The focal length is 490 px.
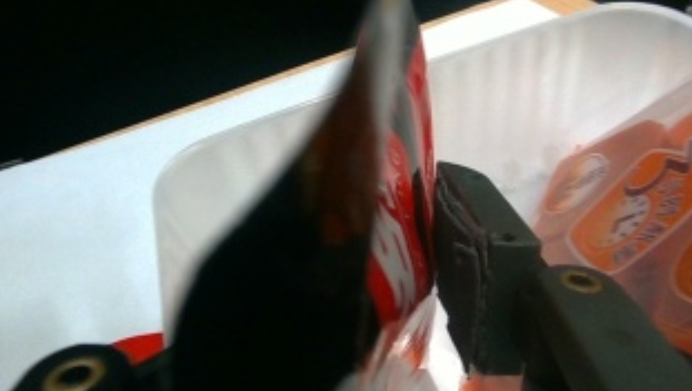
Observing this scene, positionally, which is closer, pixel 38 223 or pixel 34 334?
pixel 34 334

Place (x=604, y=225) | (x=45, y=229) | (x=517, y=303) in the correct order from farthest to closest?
(x=45, y=229) → (x=604, y=225) → (x=517, y=303)

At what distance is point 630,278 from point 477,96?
0.376ft

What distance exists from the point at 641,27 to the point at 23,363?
34.0cm

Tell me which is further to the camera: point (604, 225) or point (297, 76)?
point (297, 76)

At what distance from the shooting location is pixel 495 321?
3.00 inches

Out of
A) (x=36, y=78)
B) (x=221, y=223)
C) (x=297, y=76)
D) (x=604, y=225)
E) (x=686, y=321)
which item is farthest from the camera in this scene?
(x=36, y=78)

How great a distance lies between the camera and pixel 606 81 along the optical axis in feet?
0.791

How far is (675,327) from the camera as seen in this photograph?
122 mm

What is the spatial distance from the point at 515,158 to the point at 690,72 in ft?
0.288

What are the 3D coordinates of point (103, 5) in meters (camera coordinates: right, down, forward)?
(-0.458, -0.359, 0.894)

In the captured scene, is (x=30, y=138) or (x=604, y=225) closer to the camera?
(x=604, y=225)

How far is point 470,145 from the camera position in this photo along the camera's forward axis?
0.248m

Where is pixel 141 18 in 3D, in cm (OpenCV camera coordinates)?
(-40.5, -35.0, 94.0)

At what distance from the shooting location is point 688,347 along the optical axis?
11.7 centimetres

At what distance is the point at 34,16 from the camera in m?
0.855

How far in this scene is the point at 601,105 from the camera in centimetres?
25.1

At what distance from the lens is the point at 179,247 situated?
0.175m

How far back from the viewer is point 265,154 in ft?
0.678

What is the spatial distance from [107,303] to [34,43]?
0.837m

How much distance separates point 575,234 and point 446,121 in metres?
0.079

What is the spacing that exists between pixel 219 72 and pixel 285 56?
161mm

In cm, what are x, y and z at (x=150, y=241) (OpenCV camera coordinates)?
(-11.6, 2.7, 28.6)
